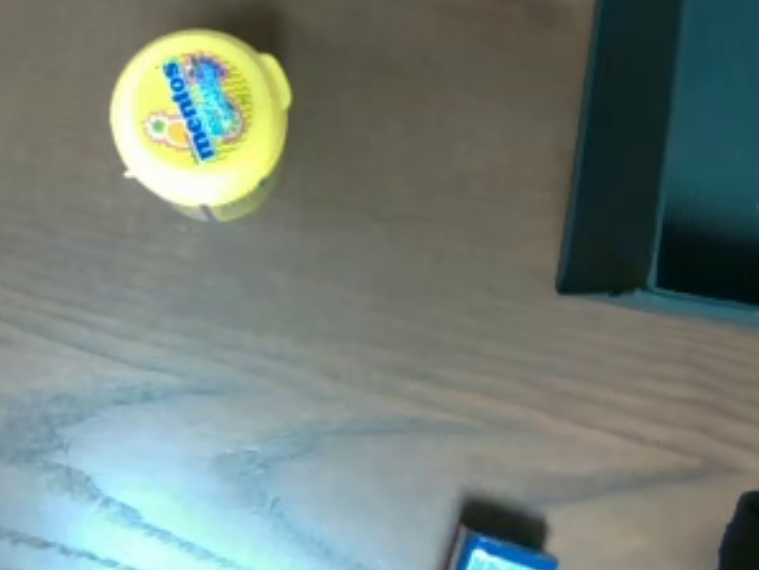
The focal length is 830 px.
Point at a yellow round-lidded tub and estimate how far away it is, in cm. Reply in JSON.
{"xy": [202, 90], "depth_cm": 26.0}
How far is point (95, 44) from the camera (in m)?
0.352
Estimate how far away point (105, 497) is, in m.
0.339
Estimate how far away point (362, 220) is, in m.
0.355
